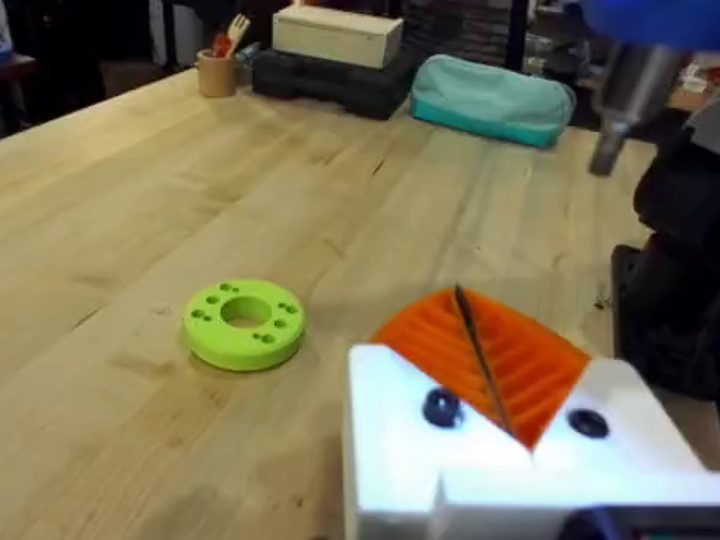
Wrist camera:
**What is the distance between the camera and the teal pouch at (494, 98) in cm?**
89.9 centimetres

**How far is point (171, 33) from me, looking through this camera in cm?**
230.1 centimetres

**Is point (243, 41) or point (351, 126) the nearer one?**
point (351, 126)

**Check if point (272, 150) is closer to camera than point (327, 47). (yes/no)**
yes

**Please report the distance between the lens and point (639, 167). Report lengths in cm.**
86.9 centimetres

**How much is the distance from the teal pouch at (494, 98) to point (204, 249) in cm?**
57.4 centimetres

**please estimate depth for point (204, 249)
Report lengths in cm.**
54.6 centimetres

